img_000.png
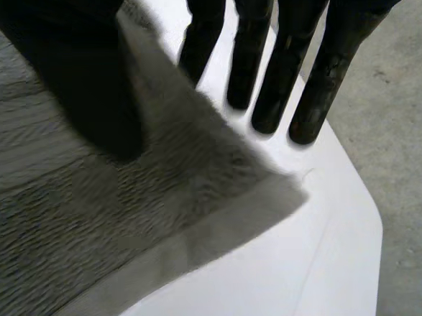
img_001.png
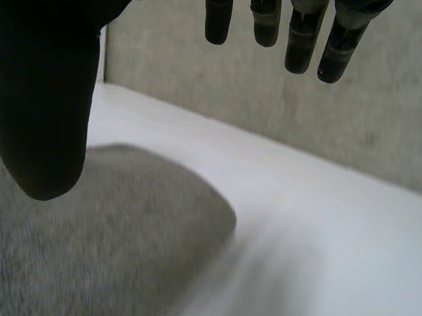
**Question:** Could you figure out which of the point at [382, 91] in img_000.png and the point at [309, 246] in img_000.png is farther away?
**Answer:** point at [382, 91] in img_000.png

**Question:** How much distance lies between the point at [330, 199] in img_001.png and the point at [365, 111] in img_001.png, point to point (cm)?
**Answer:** 21.8

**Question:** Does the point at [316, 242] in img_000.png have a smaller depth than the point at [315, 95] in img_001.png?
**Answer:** yes

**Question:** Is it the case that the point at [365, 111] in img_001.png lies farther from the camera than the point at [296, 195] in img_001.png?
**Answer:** yes

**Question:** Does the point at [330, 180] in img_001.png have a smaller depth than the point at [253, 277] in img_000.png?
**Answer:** no

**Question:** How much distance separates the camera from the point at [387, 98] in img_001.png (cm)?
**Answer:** 53.3

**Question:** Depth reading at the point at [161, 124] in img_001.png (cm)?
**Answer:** 66.5

